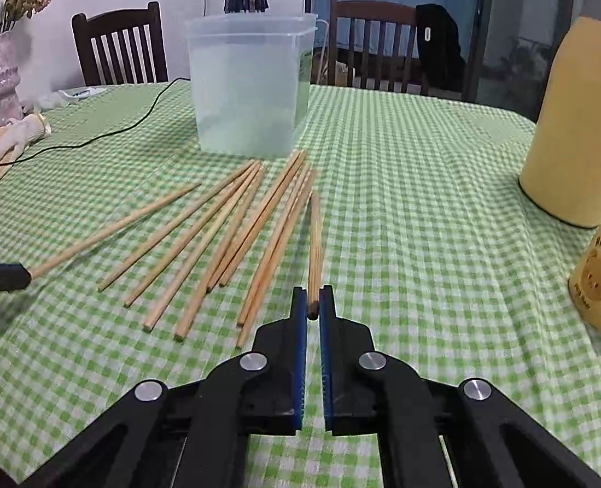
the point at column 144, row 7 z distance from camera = 108.2 centimetres
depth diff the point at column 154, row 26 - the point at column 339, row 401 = 86.7 centimetres
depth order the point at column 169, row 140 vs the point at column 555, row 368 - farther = the point at column 169, row 140
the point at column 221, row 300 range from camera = 23.9 centimetres
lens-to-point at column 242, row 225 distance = 30.6 centimetres
